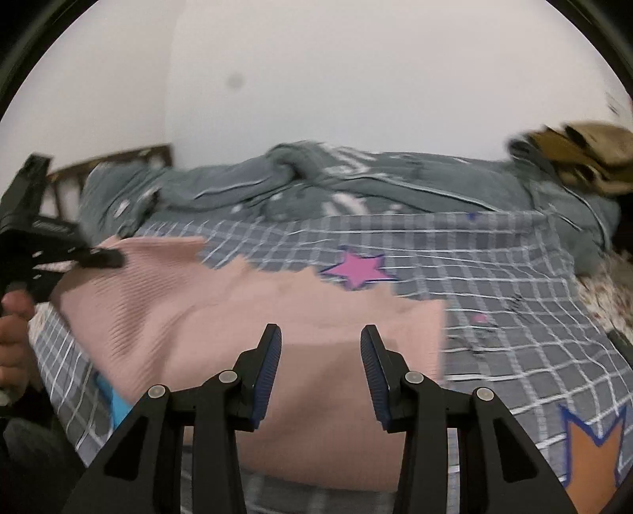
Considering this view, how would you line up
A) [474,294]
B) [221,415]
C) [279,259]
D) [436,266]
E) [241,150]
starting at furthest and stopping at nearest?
[241,150] → [279,259] → [436,266] → [474,294] → [221,415]

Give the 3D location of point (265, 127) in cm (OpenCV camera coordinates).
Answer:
(-23.3, -59.3, 87.6)

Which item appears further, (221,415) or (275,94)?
(275,94)

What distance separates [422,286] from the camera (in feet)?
1.045

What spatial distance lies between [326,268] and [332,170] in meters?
0.286

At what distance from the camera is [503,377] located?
0.154 metres

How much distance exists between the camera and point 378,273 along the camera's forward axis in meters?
0.371

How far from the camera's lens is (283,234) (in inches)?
20.28

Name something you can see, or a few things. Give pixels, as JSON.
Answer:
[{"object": "pink ribbed sweater", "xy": [245, 316]}]

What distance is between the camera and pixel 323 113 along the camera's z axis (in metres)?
0.789

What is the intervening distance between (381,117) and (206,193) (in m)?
0.642

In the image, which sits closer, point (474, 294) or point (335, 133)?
point (474, 294)

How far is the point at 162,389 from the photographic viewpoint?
63mm

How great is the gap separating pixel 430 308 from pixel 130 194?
0.957m

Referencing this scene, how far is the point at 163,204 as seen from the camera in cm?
59.0

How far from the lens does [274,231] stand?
1.716 ft

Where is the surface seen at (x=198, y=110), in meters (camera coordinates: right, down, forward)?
(-0.603, -0.784, 0.897)

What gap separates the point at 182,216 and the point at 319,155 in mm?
390
